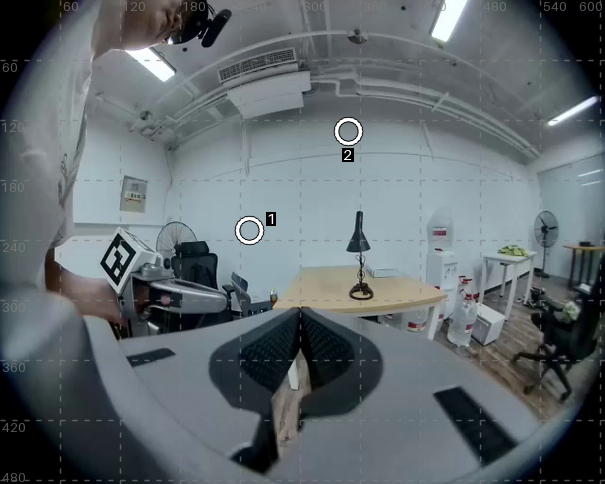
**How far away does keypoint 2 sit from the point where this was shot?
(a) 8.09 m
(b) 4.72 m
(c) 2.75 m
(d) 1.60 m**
(d) 1.60 m

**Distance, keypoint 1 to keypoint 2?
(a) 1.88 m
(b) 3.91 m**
(a) 1.88 m

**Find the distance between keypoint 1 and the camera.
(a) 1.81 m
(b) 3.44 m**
(a) 1.81 m

